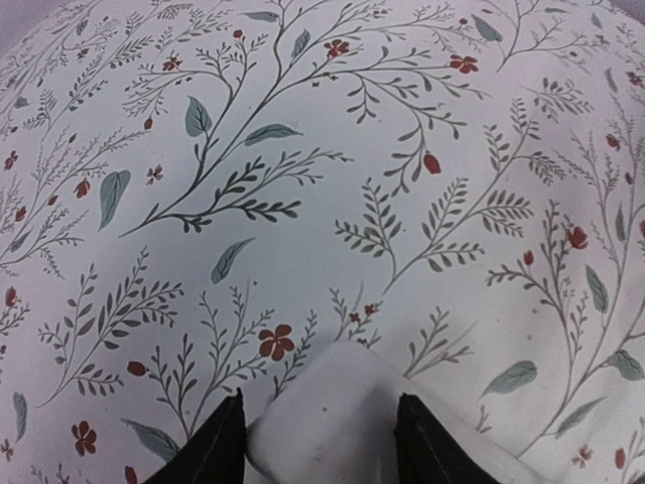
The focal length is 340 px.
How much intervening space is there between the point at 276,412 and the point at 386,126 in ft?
0.432

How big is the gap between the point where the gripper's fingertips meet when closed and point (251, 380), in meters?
0.038

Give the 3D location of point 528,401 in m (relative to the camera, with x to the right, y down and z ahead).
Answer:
(0.083, 0.065, 0.109)

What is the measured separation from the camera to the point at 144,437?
0.113 m

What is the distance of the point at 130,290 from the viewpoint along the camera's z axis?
0.448ft

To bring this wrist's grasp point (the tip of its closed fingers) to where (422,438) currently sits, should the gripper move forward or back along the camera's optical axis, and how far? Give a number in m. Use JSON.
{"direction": "back", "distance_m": 0.025}

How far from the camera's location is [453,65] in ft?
0.565

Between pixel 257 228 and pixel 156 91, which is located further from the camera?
pixel 156 91

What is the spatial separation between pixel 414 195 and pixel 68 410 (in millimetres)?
189

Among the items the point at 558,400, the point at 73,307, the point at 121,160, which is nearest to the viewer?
the point at 558,400

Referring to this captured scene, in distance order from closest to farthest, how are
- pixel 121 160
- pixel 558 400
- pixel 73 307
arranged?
1. pixel 558 400
2. pixel 73 307
3. pixel 121 160

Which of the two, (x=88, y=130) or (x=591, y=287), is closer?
(x=591, y=287)

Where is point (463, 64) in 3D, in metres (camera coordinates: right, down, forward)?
(0.084, -0.102, 0.172)

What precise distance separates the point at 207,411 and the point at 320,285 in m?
0.068

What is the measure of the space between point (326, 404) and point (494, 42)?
226mm

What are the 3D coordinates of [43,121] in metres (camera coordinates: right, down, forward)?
(-0.203, -0.086, 0.187)

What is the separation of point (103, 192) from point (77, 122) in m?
0.073

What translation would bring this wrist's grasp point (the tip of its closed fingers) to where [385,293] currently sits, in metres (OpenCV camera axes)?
(0.025, -0.030, 0.036)

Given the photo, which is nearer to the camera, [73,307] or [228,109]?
[73,307]

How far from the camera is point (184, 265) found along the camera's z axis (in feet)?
0.457

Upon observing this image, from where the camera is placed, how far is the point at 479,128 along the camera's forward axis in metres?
0.155

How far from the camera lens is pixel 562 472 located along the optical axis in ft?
0.312

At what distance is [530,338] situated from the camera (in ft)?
0.387

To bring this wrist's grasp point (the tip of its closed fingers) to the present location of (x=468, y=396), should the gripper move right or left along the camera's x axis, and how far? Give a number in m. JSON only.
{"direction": "right", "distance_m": 0.056}

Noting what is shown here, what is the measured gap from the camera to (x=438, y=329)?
123 mm

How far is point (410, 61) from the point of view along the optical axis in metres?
0.174

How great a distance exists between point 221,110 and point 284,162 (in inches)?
2.03
